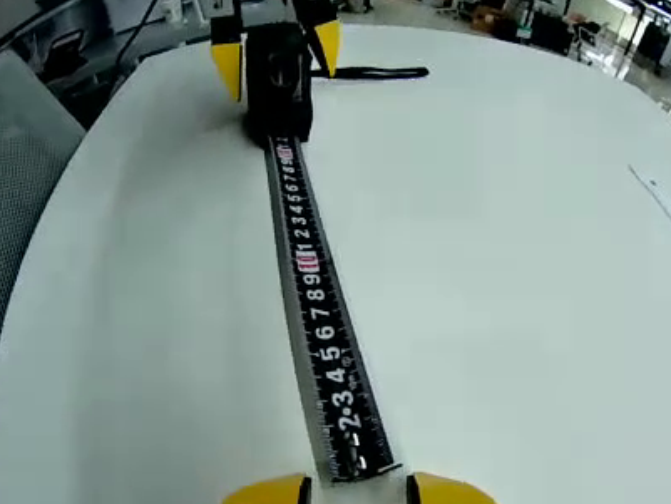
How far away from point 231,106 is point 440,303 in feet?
0.883

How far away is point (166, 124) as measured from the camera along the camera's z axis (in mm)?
299

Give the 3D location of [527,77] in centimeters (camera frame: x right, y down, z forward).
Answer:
(28.1, -28.0, 43.7)

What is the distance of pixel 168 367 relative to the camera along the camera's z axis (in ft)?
0.488

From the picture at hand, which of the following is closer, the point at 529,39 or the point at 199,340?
the point at 199,340

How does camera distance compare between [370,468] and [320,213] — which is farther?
[320,213]

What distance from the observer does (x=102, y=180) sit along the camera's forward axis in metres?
0.248

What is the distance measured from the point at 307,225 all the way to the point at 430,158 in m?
0.122

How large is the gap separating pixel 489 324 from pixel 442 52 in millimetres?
456

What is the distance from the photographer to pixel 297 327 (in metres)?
0.156

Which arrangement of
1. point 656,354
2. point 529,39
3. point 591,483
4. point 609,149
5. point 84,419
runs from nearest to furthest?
point 591,483 → point 84,419 → point 656,354 → point 609,149 → point 529,39

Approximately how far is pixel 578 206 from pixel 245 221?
24.9 centimetres

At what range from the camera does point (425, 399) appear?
0.462ft

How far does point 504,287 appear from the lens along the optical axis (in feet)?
0.596

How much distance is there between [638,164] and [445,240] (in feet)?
1.121

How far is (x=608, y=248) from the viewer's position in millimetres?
208

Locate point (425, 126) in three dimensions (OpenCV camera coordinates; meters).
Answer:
(0.077, -0.113, 0.292)

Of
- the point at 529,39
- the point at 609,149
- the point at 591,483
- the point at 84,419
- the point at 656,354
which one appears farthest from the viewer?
the point at 529,39

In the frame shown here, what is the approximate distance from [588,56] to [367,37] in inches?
211.45

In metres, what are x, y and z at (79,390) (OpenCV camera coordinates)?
(-0.135, 0.064, 0.137)

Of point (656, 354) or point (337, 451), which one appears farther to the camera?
point (656, 354)

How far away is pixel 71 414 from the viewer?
0.129 metres

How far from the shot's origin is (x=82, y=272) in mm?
186
